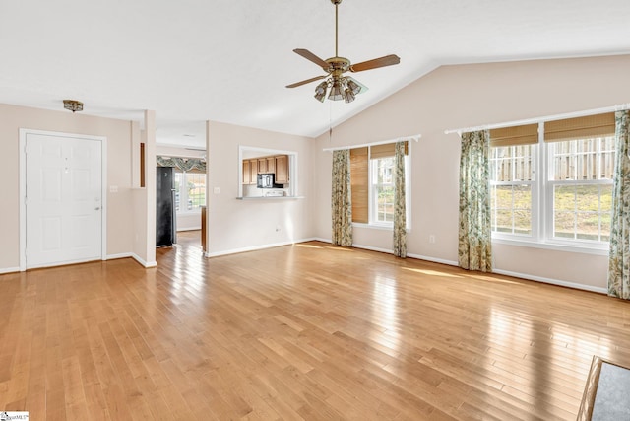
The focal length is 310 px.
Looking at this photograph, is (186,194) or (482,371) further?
(186,194)

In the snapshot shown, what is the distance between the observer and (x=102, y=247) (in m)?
5.45

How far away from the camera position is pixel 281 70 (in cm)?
436

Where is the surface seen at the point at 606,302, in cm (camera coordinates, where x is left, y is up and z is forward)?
(-325, -102, 340)

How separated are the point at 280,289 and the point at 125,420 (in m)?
2.32

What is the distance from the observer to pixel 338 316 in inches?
119

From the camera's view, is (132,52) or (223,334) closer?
(223,334)

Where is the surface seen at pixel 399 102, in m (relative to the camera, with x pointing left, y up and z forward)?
(-1.57, 2.02, 5.69)

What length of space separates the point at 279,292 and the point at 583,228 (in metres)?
3.97

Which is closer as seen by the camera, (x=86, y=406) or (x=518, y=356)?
(x=86, y=406)

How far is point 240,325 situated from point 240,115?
13.3ft

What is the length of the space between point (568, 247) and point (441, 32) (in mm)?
3170

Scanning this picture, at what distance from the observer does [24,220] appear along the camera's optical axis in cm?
470

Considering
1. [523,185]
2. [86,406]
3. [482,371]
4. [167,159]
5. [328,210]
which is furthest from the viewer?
[167,159]

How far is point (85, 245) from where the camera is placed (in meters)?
5.28

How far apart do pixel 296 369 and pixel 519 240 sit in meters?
3.86

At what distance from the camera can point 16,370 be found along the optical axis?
2115 mm

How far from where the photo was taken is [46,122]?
15.9 ft

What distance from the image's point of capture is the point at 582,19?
283 cm

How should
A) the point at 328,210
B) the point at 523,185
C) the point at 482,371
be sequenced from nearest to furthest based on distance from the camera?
the point at 482,371 → the point at 523,185 → the point at 328,210

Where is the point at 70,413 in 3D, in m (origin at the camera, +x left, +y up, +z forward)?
(1.37, -1.14, 1.71)

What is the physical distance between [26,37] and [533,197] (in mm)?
6275

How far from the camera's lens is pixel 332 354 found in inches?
91.9
